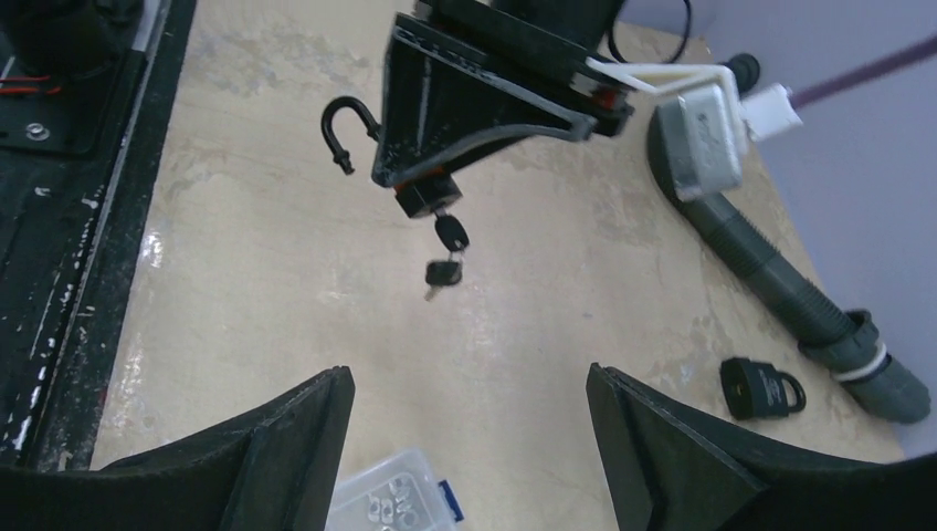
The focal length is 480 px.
Operator: Let me know whether the black padlock at (x=753, y=381) exceeds 9 cm in width.
Robot: No
